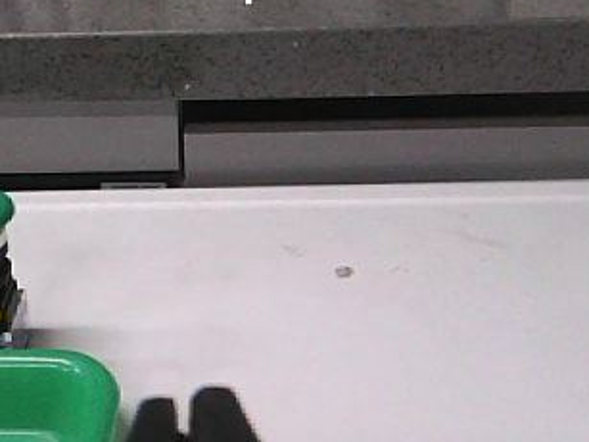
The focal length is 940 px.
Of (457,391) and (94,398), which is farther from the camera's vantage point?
(457,391)

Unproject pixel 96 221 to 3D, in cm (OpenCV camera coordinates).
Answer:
(-10.8, 0.1, 51.1)

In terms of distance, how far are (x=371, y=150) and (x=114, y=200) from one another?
0.151 meters

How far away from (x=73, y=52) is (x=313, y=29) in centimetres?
12.8

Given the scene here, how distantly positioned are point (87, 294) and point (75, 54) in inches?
5.24

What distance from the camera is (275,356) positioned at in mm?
414

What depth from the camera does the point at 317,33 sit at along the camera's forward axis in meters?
0.497

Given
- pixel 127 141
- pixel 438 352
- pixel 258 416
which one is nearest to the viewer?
pixel 258 416

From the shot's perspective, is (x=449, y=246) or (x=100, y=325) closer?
(x=100, y=325)

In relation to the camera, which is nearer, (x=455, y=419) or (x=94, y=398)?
(x=94, y=398)

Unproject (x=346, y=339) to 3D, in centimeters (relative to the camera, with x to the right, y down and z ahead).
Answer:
(2.3, 5.2, 42.7)

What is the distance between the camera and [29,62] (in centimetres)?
49.5

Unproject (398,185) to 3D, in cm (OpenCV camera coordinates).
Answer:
(5.9, -2.0, 55.2)

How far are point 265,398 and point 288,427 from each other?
0.062 ft

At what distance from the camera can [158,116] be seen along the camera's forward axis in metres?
0.534

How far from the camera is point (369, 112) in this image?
557 mm

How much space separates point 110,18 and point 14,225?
0.127 meters

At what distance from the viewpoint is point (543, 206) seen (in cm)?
53.2

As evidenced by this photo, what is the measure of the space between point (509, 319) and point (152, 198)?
0.207 m

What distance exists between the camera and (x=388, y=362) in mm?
414

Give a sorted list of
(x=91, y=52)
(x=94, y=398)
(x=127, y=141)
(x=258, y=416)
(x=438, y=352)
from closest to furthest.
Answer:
1. (x=94, y=398)
2. (x=258, y=416)
3. (x=438, y=352)
4. (x=91, y=52)
5. (x=127, y=141)

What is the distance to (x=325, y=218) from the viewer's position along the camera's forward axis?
0.518 m

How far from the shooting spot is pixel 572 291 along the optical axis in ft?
1.520
